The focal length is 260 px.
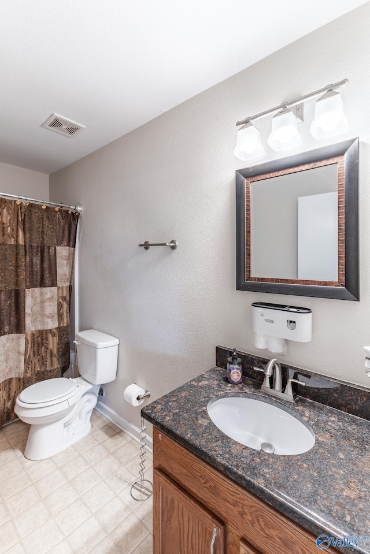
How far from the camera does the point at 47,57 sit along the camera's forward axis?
1251 millimetres

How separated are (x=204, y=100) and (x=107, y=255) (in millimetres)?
1316

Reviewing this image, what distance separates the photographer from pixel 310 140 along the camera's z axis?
1097 millimetres

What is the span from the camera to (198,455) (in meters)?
0.81

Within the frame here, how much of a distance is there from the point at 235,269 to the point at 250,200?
0.35 metres

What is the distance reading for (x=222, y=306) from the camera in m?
1.42

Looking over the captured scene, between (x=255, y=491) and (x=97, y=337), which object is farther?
(x=97, y=337)

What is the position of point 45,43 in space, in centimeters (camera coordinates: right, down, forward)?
(-62, -104, 117)

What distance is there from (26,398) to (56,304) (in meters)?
0.85

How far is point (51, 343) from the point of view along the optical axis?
237 cm

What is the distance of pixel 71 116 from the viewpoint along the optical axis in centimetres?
173

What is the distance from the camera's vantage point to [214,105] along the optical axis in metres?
1.42

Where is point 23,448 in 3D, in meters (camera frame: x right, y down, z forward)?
(-1.18, 1.25, 1.93)

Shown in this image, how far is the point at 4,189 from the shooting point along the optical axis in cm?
258

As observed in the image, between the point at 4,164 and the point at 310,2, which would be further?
the point at 4,164

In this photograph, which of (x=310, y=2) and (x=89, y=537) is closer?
(x=310, y=2)

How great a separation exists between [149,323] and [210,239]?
2.47ft

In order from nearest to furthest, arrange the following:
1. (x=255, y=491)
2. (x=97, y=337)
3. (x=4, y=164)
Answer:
(x=255, y=491) → (x=97, y=337) → (x=4, y=164)

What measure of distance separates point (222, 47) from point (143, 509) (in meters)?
2.38

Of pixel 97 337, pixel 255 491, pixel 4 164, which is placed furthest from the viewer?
pixel 4 164

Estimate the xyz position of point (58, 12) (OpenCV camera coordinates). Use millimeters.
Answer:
(-496, -1036, 1032)

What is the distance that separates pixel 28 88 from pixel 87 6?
0.67 m

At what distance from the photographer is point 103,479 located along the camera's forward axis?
1665 millimetres
